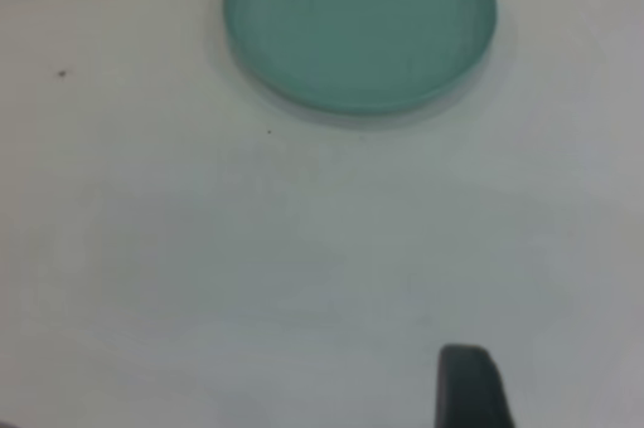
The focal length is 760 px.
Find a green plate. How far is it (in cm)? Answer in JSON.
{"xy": [359, 11], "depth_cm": 58.3}
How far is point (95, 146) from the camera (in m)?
0.525
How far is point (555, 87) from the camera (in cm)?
55.6
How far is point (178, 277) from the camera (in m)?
0.476
